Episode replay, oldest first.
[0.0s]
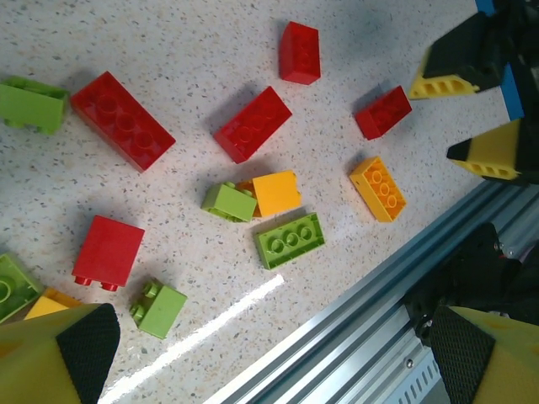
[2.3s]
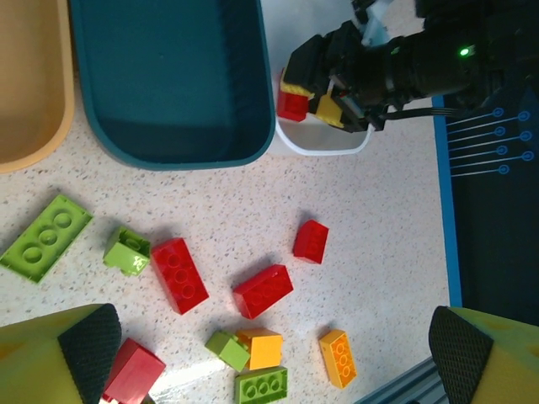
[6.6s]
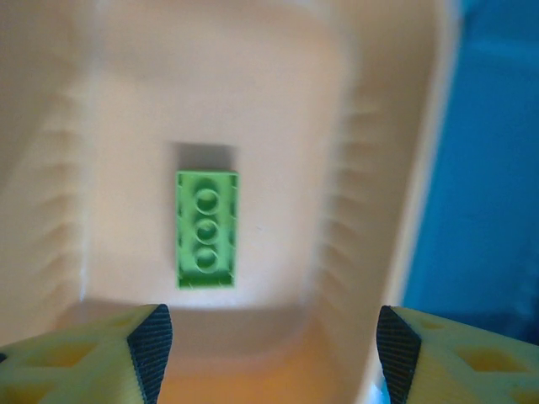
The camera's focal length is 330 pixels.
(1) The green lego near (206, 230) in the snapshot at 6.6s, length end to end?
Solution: Roughly 6.4 centimetres at its longest.
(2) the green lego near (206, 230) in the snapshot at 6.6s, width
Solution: About 3.2 centimetres, judging by the image.
